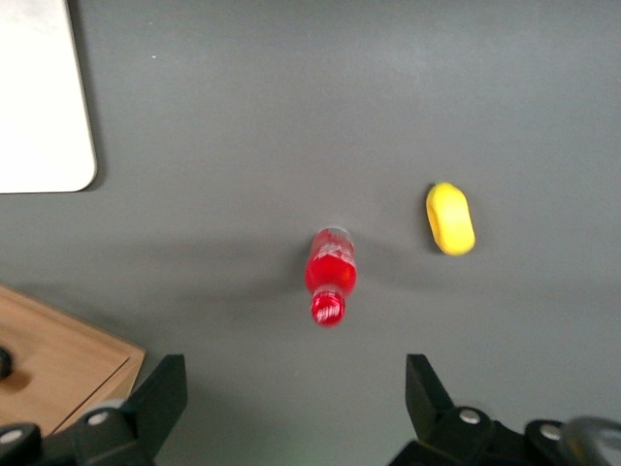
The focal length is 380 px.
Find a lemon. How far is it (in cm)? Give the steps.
Pixel: (450, 218)
Opposite edges: (441, 183), (459, 254)
Span in the image = √((459 - 441)² + (254 - 183)²) = 73 px
Real span ≈ 8.3 cm
Distance = focal length × real span / span in the image = 380 × 8.3 / 73 = 43.2 cm
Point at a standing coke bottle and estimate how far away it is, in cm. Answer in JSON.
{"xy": [331, 275], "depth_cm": 33.6}
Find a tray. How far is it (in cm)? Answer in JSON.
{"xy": [39, 97], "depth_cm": 44.1}
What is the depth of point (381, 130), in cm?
43.2
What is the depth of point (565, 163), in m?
0.430
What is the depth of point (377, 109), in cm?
42.6
